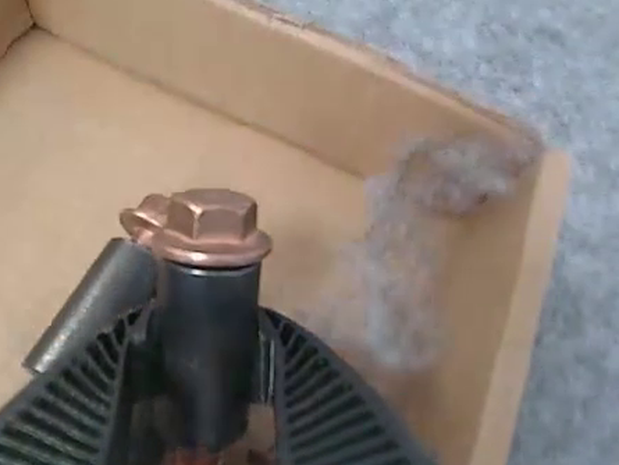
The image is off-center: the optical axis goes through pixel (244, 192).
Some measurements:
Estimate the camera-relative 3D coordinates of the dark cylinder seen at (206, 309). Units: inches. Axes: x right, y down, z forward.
[-0.2, 0.8, 4.1]
